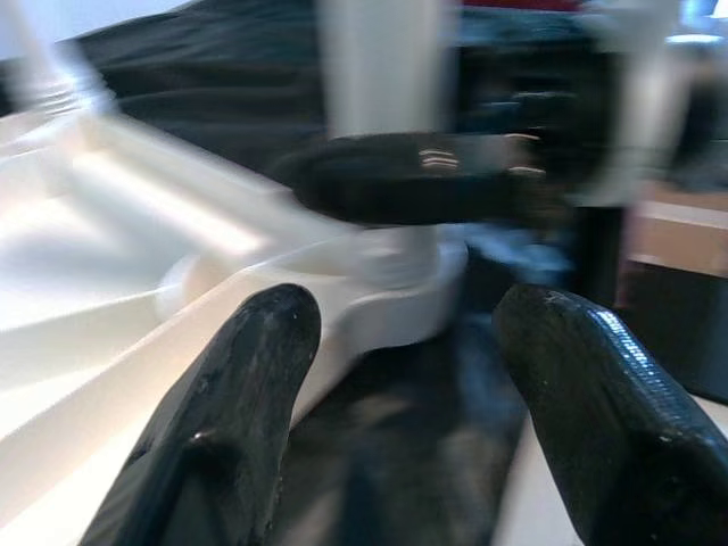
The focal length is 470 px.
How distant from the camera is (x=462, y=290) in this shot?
0.214 m

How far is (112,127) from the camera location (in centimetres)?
29.0

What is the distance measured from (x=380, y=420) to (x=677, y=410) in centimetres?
12.2

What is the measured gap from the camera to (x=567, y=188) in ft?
0.468

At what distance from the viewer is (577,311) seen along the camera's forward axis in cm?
7.6

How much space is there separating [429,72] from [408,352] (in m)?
0.107

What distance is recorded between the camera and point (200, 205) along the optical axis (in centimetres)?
23.7

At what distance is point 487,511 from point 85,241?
21.5 cm

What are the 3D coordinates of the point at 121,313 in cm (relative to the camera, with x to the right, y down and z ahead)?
(-9.2, 1.5, 16.9)

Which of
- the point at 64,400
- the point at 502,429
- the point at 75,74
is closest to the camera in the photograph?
the point at 64,400

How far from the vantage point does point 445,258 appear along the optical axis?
18.7cm

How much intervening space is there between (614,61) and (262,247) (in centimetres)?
14.9

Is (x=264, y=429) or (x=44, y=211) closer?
(x=264, y=429)

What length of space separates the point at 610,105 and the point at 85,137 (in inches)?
12.03

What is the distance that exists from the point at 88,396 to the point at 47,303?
87 mm

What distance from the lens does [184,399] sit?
0.205 feet

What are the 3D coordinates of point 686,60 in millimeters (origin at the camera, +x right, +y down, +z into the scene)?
(86, -58, 127)

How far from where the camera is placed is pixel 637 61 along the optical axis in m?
0.122

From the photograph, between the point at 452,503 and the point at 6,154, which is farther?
the point at 6,154

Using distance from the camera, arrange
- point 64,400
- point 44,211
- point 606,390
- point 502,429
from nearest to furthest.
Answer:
point 606,390 < point 64,400 < point 502,429 < point 44,211

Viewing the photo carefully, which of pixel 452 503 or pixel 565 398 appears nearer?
pixel 565 398

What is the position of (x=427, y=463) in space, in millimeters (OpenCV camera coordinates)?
(19, 64, 157)

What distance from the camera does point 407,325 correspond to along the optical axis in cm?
19.0
